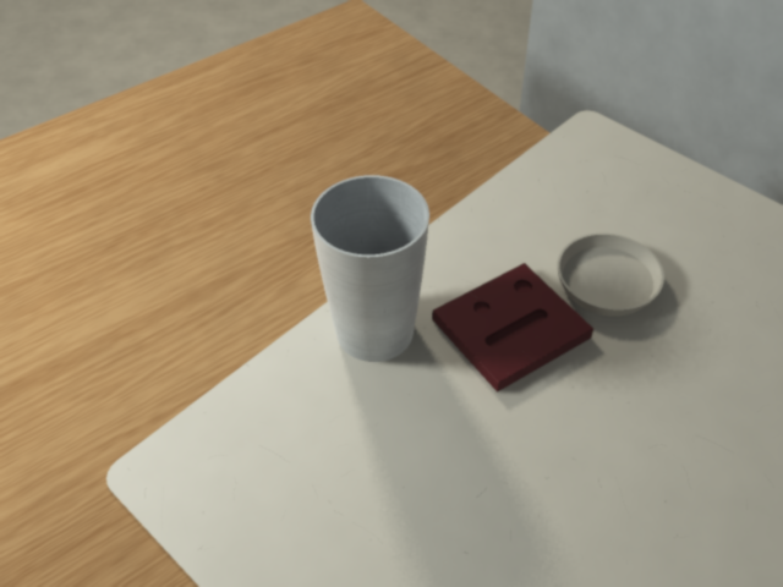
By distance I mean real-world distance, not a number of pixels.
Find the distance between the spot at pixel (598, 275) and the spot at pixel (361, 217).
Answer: Approximately 21.1 cm
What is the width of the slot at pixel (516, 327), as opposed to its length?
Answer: Approximately 1.2 cm
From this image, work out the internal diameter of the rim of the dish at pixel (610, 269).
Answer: Approximately 8.1 cm
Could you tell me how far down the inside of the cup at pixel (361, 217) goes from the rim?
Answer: Approximately 11.8 cm
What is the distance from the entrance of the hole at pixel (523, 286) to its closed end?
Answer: Approximately 0.4 cm
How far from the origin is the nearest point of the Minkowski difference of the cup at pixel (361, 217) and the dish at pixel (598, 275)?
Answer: Approximately 12.2 cm
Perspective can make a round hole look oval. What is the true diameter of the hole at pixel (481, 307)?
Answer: Approximately 1.3 cm
